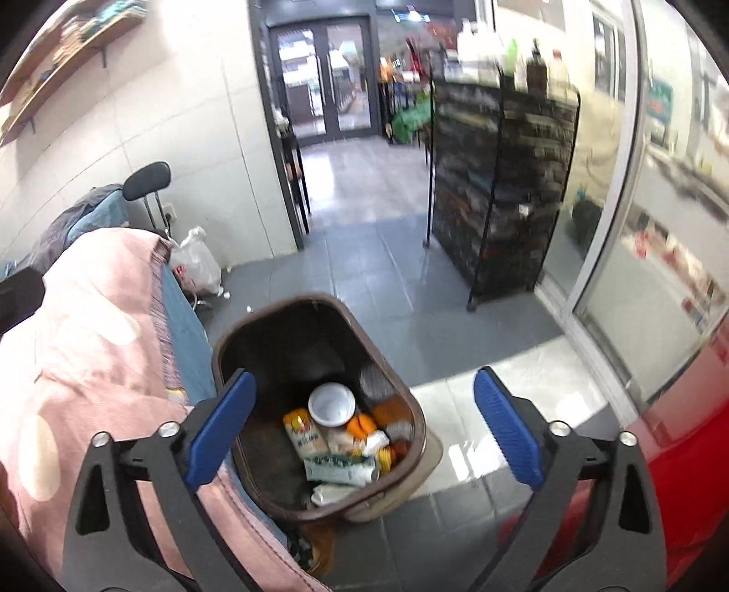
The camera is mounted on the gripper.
Input: Where in 3D space is the yellow packet, relative to the camera? Use the camera axes x right, y down, z forward and give the answer in inches.
Output: (-4.7, 10.3, 18.8)
Input: how far is the green-and-white pouch from the camera along each axis (x right, y down, z forward)? give three numbers in inches.
Output: (-1.7, 11.2, 15.3)
Input: The camera defines the axes x right, y down, z forward. What's the position of the white cup relative to it in inches?
Output: (-2.7, 8.7, 20.9)
